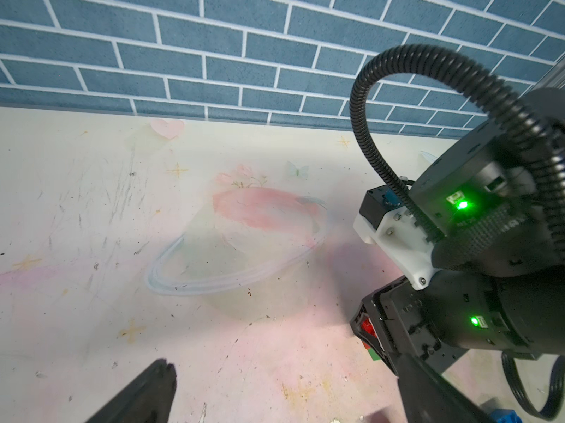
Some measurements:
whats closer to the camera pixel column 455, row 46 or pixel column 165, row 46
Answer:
Pixel column 165, row 46
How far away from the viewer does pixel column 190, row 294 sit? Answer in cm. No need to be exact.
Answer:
27 centimeters
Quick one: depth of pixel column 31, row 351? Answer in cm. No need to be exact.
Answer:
21 centimeters
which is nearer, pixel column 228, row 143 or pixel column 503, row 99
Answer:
Pixel column 503, row 99
